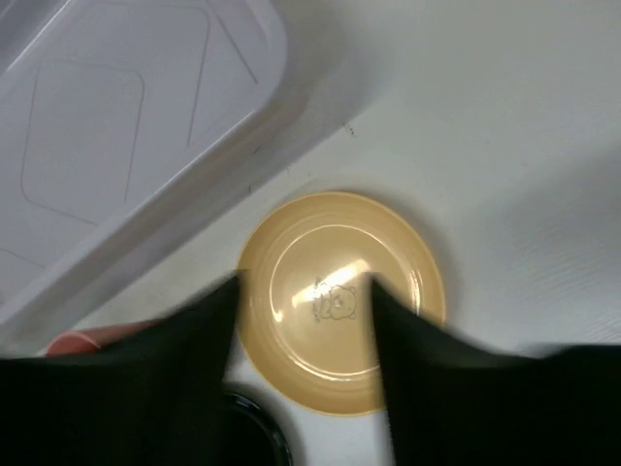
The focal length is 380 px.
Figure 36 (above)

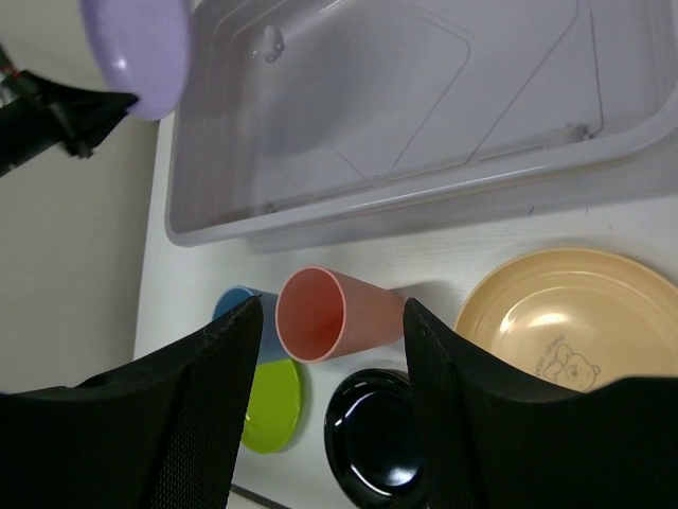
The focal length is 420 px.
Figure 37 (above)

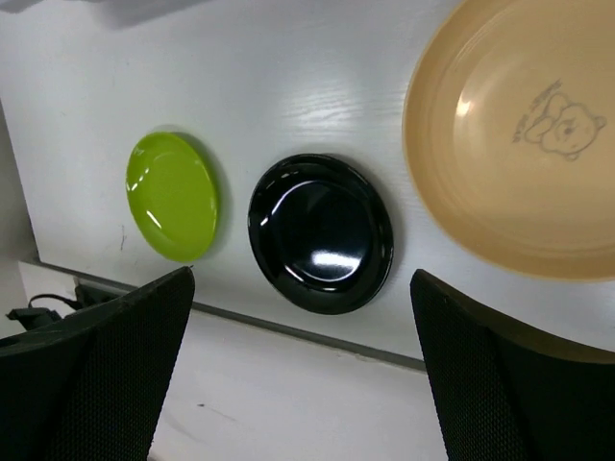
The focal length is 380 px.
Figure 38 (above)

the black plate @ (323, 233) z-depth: 34.8 cm
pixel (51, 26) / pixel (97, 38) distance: 9.9 cm
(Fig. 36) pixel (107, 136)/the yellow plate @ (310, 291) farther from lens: Pixel (107, 136)
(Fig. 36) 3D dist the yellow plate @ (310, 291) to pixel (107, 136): 31.6 cm
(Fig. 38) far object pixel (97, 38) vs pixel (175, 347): Pixel (97, 38)
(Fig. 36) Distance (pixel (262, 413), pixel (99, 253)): 21.6 cm
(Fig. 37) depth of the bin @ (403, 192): 35.1 cm
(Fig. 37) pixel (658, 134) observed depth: 24.3 cm
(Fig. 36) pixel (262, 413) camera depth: 37.5 cm
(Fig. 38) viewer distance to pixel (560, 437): 6.1 cm
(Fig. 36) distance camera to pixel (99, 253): 33.4 cm
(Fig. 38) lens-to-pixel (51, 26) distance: 49.0 cm
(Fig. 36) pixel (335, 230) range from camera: 35.5 cm
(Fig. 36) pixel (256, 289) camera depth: 37.9 cm
